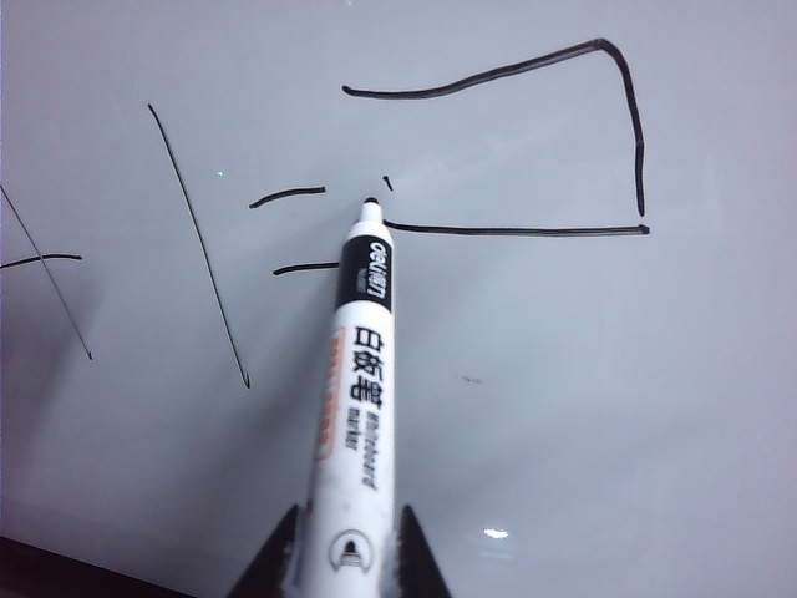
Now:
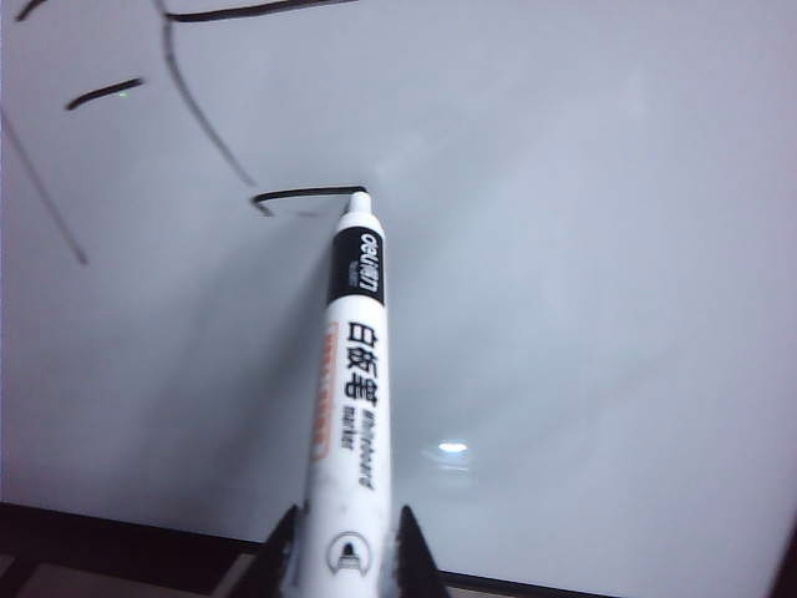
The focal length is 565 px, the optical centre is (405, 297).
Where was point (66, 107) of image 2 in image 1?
[275, 271]
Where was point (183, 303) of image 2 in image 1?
hidden
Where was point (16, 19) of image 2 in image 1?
[251, 203]
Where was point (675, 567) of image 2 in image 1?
out of view
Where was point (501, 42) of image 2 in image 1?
[694, 281]
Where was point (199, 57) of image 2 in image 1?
[409, 254]
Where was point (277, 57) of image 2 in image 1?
[480, 263]
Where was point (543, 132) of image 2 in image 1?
[720, 352]
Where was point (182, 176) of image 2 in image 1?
hidden
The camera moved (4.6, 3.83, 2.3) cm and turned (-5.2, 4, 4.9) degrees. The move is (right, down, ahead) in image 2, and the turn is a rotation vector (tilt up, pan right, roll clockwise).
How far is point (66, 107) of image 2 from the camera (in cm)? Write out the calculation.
Same point in image 1: (275, 271)
Lens distortion: small
Without the rotation = (275, 271) rotated by (5.2, -4, -4.9) degrees = (228, 232)
Disparity in x = 228 - 66 = 162 px
Pixels from centre = 228 - 405 = -177 px
Depth = (focal length * move right - pixels from centre * move ahead) / disparity = (565 * 4.6 - (-177) * 2.3) / 162 = (2599 - (-407.1)) / 162 = 3006.1 / 162 = 18.6 cm
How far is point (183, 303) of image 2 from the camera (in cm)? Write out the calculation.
Same point in image 1: hidden, so can't triangulate
Depth: about 23.8 cm
